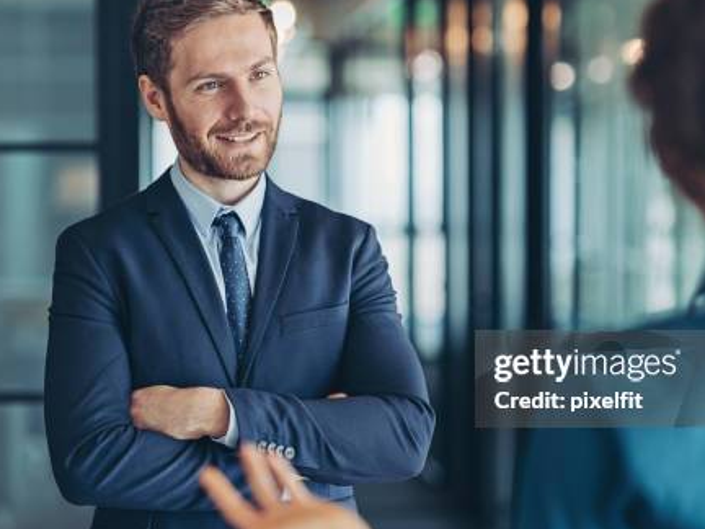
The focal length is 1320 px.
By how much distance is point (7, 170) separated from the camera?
110 inches

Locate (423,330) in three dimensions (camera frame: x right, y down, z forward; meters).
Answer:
(0.47, 0.43, 8.65)

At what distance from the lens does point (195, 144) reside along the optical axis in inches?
72.6

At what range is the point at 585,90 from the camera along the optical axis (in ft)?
14.0

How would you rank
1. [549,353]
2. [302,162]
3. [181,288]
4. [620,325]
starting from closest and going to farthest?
1. [181,288]
2. [549,353]
3. [620,325]
4. [302,162]

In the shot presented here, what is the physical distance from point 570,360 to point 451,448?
16.0 ft

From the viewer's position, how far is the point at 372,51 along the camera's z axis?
1028cm

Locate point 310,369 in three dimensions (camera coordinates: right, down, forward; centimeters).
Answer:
(-6, 14, 182)

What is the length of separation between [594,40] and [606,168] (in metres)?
0.41

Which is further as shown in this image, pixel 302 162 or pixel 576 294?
pixel 302 162

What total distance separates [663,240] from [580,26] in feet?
4.01

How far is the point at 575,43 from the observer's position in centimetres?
438

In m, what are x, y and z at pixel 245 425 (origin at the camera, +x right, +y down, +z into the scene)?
(-0.14, 0.21, 1.70)

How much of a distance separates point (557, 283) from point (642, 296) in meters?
0.98

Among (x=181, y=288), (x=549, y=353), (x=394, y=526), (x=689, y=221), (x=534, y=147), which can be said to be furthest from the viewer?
(x=394, y=526)

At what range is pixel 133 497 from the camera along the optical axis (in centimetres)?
174

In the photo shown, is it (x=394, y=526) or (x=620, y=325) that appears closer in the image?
(x=620, y=325)

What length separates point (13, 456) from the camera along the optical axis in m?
2.85

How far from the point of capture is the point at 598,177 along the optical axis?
4.14 metres

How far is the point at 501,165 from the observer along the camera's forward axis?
5686mm

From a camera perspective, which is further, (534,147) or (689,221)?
(534,147)

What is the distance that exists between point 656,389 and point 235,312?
0.90 metres

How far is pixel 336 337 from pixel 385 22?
7.90 meters
